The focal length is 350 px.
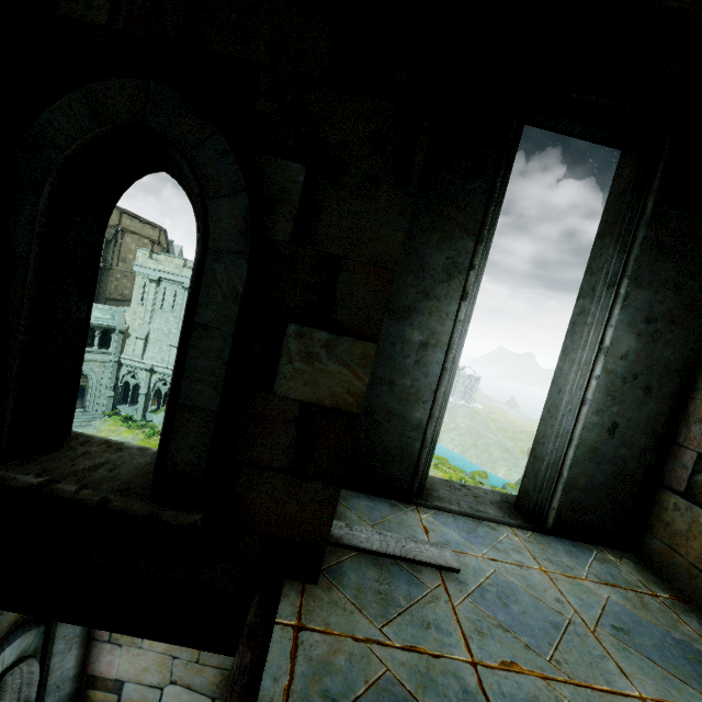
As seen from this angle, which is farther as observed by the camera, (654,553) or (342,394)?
(654,553)

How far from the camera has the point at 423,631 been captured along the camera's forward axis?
1.96 meters

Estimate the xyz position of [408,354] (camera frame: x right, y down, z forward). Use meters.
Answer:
(0.53, 0.04, 3.21)

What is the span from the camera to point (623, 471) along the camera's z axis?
11.0 feet

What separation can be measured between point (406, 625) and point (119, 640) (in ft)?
12.2

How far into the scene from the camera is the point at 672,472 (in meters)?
3.25

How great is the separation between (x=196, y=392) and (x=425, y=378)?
6.60 feet

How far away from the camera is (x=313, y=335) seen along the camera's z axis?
1.94 m

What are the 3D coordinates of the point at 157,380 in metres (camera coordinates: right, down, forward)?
(-19.32, 2.90, 35.03)

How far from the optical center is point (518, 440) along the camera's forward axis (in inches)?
3063

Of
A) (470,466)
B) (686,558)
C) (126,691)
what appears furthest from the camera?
(470,466)

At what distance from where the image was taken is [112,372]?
34156 mm

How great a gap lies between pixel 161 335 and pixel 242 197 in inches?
1477

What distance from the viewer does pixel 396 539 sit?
2.70 metres

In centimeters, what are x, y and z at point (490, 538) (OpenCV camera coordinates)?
(124, 165, 310)

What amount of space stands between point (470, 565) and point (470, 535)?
43cm

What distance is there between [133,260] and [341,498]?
151 ft

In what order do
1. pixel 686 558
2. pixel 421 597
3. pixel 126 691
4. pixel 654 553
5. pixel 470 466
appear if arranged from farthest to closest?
pixel 470 466
pixel 126 691
pixel 654 553
pixel 686 558
pixel 421 597

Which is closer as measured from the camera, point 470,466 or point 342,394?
point 342,394

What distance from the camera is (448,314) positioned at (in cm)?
318

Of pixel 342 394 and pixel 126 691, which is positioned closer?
pixel 342 394

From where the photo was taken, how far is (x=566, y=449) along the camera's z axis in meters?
3.37

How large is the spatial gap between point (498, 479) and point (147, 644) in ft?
236
